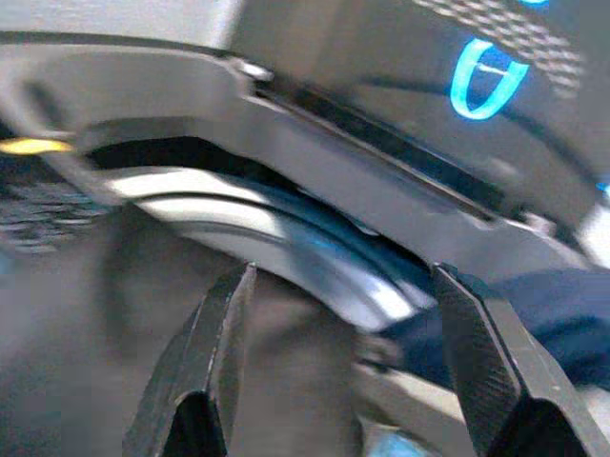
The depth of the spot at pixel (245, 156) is 16.9 in.
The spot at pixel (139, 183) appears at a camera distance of 15.6 in.
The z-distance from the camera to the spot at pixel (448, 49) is 14.0 in.
